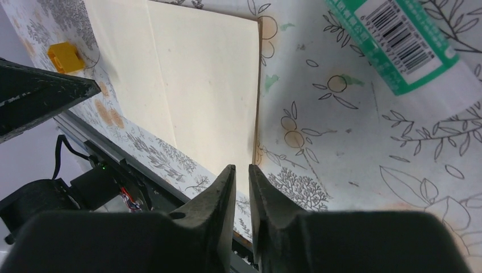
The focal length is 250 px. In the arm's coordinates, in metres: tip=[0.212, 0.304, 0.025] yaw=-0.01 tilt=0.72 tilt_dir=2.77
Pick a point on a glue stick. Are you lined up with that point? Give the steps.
Glue stick: at (399, 38)
Where the gripper would land if lowered straight down: (262, 151)
Gap right in the picture ~ 0.059 m
Gap up in the picture ~ 0.085 m
Picture right, in the arm's axes = (cos(yaw), sin(yaw)) = (cos(-0.01), sin(-0.01)) = (1.000, -0.010)
Picture up, in the arm's axes = (-sin(yaw), cos(yaw)) = (0.010, 1.000)
Move = gap right * picture right + gap up * picture up = 0.059 * (1.000, -0.010) + 0.085 * (0.010, 1.000) = (0.060, 0.084) m
New position = tip + move = (0.212, 0.304) + (0.060, 0.084) = (0.272, 0.388) m
Distance to move = sqrt(0.060**2 + 0.084**2) = 0.103 m
Lined up (within 0.02 m)? 0.103 >= 0.02, so no
